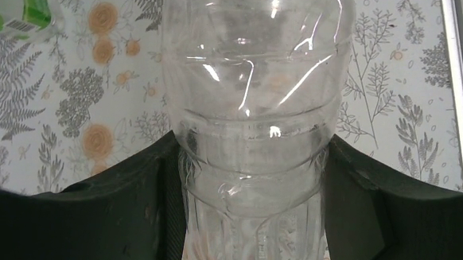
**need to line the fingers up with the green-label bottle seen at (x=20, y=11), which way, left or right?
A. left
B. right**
A. left

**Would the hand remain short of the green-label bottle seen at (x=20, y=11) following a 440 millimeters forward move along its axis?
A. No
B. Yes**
A. No

